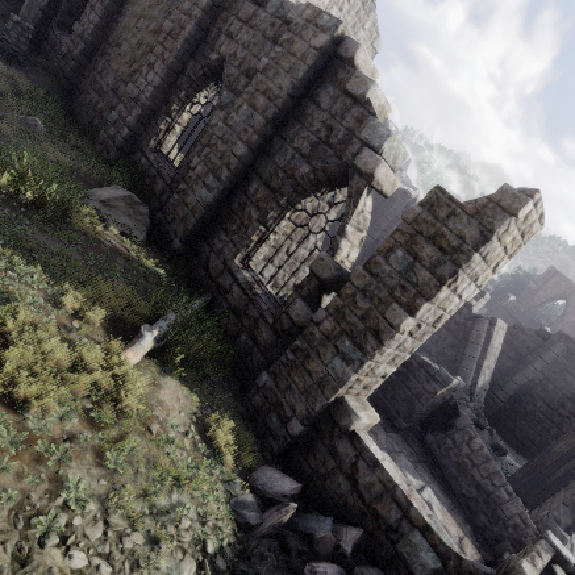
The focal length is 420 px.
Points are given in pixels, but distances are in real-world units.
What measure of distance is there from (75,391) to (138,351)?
124 centimetres

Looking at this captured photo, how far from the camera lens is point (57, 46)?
58.0 ft

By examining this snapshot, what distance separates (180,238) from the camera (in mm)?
10193

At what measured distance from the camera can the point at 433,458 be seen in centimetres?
1144

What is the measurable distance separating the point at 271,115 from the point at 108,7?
9.94 m

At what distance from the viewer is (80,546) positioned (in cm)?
392

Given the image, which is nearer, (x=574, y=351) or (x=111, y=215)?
(x=111, y=215)

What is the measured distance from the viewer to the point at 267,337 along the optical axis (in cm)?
846

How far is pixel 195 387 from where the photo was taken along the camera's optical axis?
23.6 ft

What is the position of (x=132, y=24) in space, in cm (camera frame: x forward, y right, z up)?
(1460, -493, 831)

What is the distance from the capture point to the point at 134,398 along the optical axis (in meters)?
5.92

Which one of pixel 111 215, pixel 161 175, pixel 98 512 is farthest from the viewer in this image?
pixel 161 175

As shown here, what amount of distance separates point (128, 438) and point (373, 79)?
24.9 ft

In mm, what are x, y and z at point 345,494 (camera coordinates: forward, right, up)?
(6714, 980, -3479)

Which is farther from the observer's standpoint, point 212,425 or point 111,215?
point 111,215

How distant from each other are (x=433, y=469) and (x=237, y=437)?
263 inches

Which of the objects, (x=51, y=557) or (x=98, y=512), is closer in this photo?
(x=51, y=557)

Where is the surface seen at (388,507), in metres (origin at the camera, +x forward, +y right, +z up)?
(6.25, 1.60, -3.47)

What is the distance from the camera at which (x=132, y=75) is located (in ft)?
45.8

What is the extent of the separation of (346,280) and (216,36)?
7934mm

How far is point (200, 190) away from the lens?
33.4 ft

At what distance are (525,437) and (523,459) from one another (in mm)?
1638

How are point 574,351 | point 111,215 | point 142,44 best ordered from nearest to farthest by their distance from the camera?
point 111,215 < point 142,44 < point 574,351
